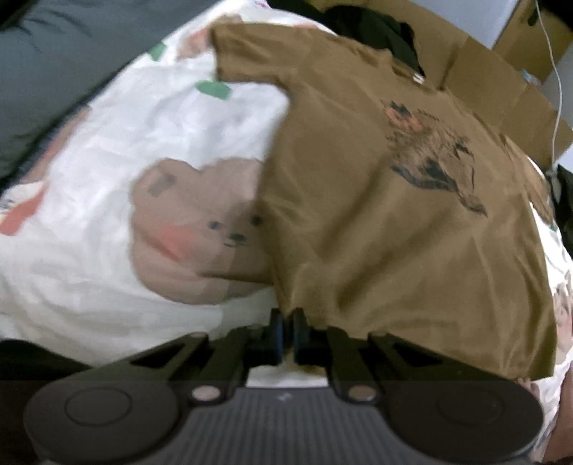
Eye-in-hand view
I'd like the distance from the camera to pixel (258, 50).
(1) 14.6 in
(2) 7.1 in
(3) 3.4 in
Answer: 1
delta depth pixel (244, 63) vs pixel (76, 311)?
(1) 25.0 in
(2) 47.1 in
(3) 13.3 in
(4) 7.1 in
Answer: 4
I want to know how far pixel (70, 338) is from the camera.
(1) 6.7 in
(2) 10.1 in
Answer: 1
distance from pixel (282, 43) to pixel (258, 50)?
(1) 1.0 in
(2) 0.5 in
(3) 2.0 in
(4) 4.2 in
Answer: 3
